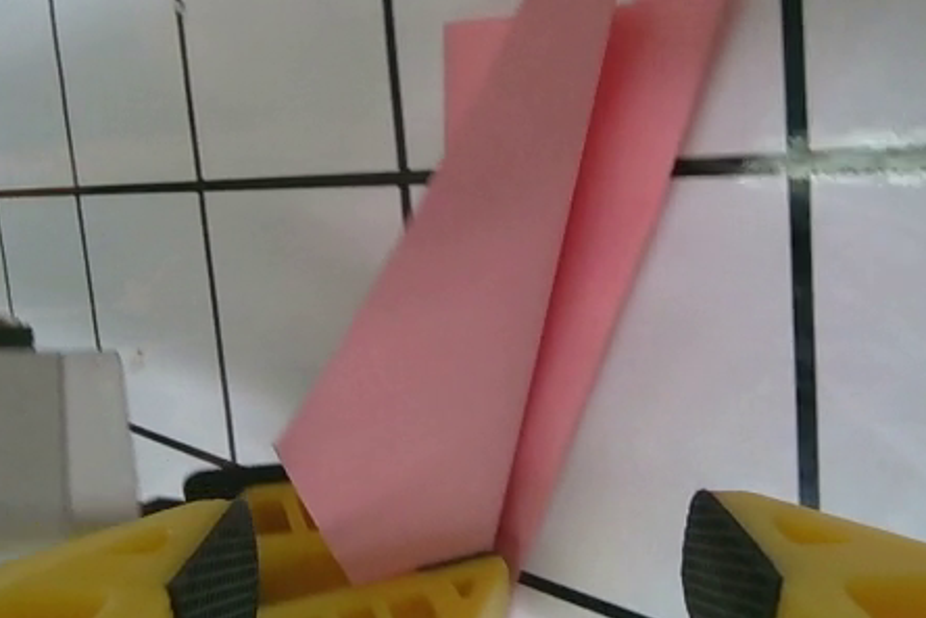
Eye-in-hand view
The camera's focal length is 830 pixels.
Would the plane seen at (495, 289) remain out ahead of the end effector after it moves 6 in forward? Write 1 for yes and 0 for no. 0
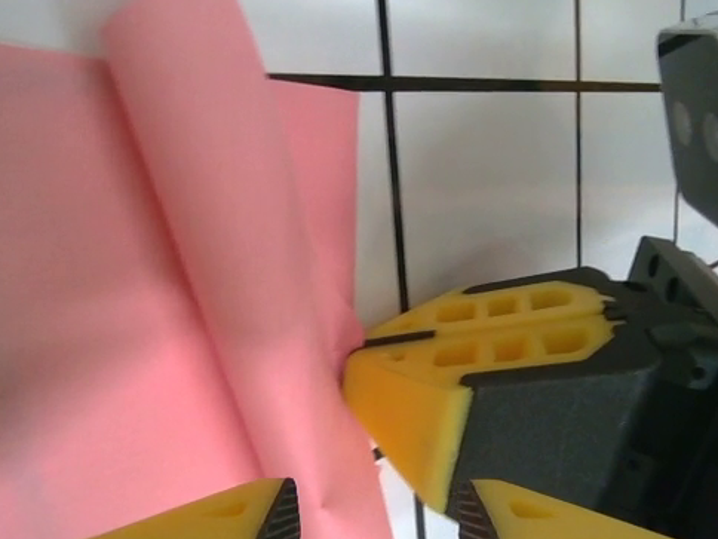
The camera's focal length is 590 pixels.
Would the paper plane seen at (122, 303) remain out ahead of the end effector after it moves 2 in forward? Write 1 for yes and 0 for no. 0
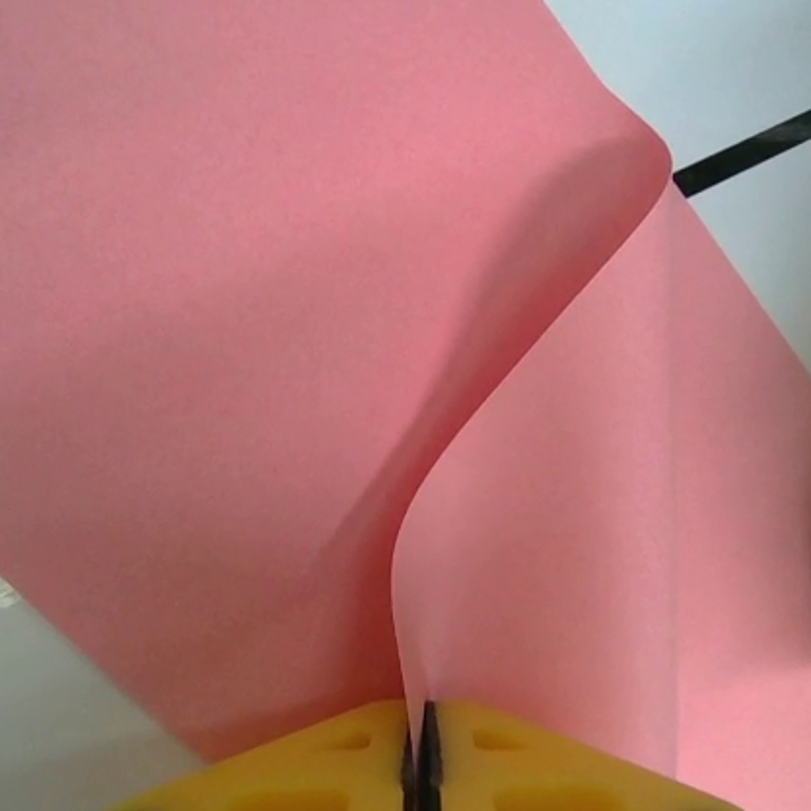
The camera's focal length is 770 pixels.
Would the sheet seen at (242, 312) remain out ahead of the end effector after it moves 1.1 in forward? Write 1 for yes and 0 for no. 0
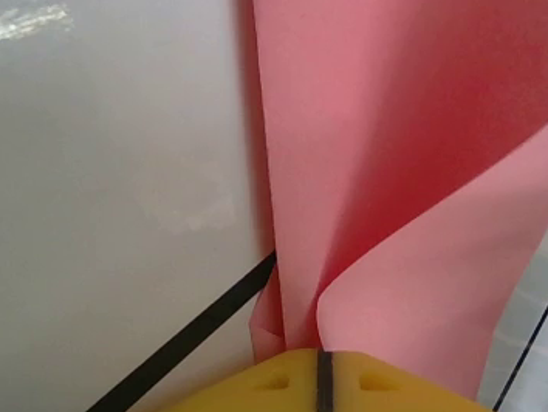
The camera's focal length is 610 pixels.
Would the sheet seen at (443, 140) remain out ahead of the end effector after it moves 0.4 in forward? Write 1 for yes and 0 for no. 1
